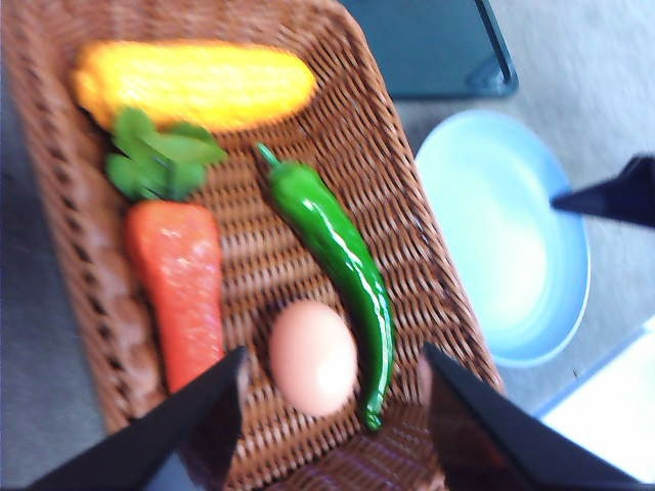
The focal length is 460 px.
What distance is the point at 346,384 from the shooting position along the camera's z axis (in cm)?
24.0

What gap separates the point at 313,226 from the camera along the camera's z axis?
26.9cm

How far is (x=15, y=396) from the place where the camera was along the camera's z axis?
0.207m

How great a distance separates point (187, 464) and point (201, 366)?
13.6cm

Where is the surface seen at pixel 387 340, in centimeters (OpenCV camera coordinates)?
(2.8, 5.7, 27.8)

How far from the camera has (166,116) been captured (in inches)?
9.00

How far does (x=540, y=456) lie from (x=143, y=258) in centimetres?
18.4

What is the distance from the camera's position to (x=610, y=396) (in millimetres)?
433

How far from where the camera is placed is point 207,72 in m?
0.236

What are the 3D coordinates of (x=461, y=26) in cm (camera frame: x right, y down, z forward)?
(12.2, -22.2, 47.5)

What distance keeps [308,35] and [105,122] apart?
0.467 ft

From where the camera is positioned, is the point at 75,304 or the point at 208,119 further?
the point at 208,119

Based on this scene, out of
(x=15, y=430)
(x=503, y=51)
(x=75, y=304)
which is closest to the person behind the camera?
(x=75, y=304)

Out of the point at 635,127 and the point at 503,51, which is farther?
the point at 635,127

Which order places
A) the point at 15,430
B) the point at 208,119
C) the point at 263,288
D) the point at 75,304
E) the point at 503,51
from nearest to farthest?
the point at 75,304 → the point at 15,430 → the point at 208,119 → the point at 263,288 → the point at 503,51

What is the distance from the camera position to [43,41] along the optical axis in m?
0.194

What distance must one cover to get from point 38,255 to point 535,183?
41.9cm

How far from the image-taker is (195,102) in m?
0.234

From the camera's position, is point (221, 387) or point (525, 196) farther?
point (525, 196)

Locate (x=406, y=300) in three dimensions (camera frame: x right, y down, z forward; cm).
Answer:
(4.2, 3.5, 29.2)

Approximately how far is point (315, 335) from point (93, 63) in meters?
0.165

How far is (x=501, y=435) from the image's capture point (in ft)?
0.265

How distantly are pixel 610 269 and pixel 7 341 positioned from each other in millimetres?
524
